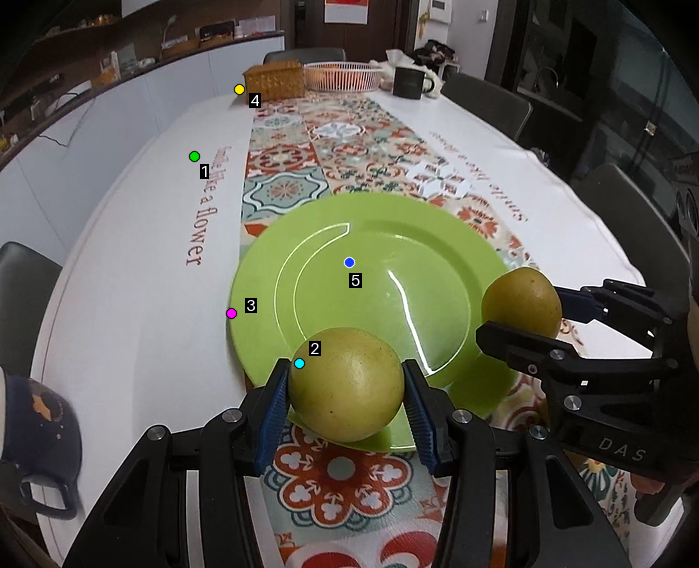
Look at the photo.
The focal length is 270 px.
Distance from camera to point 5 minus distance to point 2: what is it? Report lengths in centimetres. 12.1 cm.
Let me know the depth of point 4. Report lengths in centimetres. 119.2 cm.
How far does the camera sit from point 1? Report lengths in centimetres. 35.7 cm.
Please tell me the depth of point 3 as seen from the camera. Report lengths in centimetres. 16.6 cm.
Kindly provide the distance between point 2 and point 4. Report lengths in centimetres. 182.6 cm.
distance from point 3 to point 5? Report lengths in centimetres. 10.0 cm.
